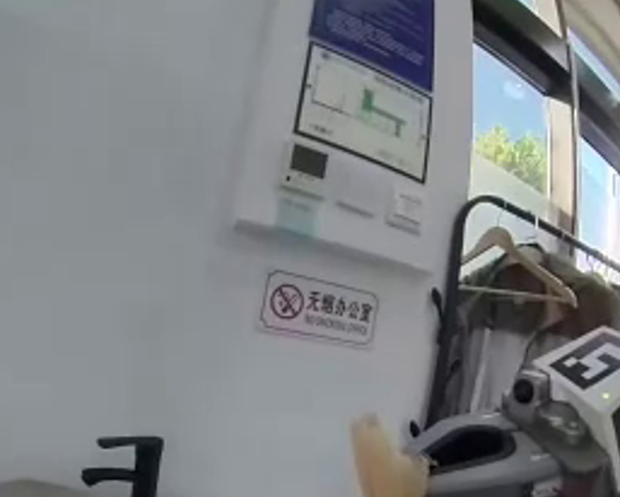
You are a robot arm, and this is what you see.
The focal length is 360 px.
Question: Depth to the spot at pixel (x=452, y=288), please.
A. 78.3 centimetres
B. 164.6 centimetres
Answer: A. 78.3 centimetres

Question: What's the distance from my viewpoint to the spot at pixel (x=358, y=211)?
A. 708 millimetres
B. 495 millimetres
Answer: A. 708 millimetres

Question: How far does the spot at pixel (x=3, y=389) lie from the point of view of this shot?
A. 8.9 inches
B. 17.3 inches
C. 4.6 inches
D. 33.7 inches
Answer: B. 17.3 inches

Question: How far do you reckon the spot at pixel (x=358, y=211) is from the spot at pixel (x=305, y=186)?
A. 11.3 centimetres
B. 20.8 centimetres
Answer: A. 11.3 centimetres

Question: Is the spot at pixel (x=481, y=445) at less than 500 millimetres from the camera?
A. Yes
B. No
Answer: A. Yes

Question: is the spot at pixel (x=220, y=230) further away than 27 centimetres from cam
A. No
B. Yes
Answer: B. Yes

